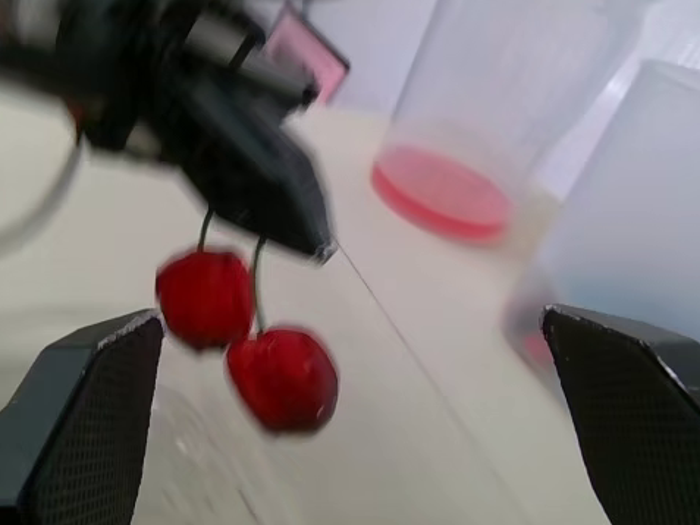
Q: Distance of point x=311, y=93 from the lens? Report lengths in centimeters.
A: 19 centimeters.
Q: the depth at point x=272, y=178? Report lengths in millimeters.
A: 143 millimeters.
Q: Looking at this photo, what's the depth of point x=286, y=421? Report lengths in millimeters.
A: 144 millimeters.
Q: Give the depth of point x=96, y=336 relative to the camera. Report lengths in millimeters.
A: 74 millimeters.
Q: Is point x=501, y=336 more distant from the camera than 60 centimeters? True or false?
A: False.
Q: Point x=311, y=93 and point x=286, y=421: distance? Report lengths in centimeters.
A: 10 centimeters.
